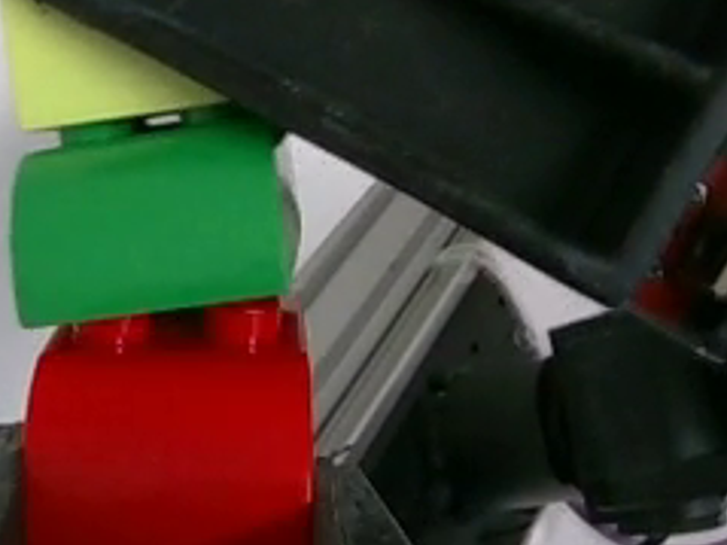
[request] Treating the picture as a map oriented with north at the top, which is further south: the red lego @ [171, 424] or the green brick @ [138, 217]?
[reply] The red lego
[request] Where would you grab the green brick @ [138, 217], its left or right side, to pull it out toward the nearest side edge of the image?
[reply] Left
